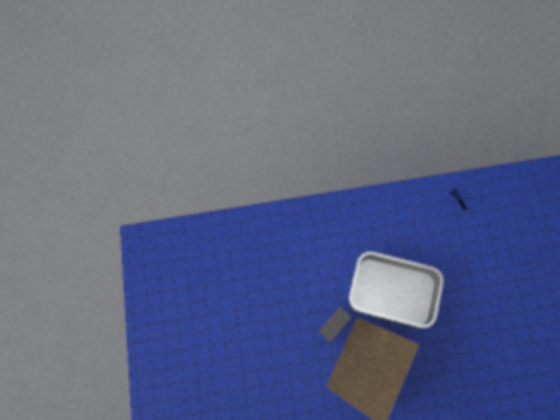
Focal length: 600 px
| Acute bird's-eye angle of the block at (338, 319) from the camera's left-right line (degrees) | 48° |
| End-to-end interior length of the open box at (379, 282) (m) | 0.12 m |
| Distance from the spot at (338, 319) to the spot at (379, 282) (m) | 0.09 m |
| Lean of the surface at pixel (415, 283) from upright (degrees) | 90° |
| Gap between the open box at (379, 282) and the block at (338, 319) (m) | 0.01 m |
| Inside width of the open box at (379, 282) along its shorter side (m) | 0.08 m |
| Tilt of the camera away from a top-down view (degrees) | 13° |
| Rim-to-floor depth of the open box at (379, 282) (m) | 0.06 m |
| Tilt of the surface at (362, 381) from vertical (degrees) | 32° |
